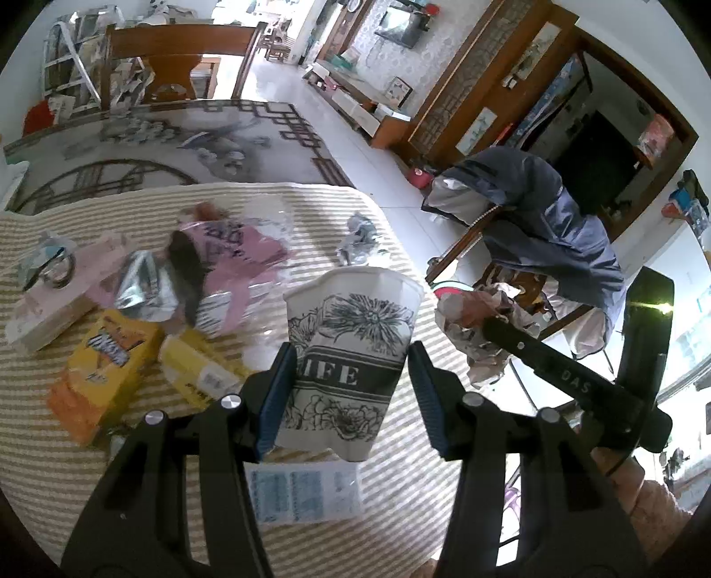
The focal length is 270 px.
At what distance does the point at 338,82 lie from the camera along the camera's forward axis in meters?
2.61

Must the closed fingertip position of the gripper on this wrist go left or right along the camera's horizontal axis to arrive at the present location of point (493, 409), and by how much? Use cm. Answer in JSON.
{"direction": "right", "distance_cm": 4.2}

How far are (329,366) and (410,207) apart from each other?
2.08 meters

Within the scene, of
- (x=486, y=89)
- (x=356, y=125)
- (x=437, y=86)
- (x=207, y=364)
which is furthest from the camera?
(x=356, y=125)

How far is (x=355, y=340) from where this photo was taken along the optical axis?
0.10 metres

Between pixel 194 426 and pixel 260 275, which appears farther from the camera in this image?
pixel 260 275

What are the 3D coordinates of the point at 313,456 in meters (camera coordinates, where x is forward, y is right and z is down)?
(0.203, -0.035, 0.157)

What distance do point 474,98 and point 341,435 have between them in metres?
2.52

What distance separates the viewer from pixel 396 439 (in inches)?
9.49

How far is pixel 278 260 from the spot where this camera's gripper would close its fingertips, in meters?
0.10

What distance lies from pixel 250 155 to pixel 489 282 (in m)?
0.67

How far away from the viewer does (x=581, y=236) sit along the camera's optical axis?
46.9 centimetres

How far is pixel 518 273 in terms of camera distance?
0.64 metres

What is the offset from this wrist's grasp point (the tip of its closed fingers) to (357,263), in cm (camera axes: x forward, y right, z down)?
(18.3, 0.5, -5.2)

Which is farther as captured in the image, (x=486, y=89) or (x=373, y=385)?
(x=486, y=89)

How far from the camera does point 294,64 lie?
11.613 feet

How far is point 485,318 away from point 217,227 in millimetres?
205

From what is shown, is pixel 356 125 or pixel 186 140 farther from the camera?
pixel 356 125

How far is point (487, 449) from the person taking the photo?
5.2 cm

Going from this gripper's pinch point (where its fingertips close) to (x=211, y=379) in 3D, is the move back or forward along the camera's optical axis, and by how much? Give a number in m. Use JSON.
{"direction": "forward", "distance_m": 0.039}

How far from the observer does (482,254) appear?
6.808 feet

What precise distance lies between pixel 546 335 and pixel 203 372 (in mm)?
760

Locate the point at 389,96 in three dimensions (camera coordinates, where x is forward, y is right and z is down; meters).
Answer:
(2.514, 0.385, -2.005)

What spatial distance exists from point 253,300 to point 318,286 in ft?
0.29

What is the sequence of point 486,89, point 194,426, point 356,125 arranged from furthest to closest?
point 356,125, point 486,89, point 194,426

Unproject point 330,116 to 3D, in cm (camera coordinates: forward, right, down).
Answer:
(255.9, -24.9, -173.7)

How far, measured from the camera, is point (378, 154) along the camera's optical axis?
2.38 m
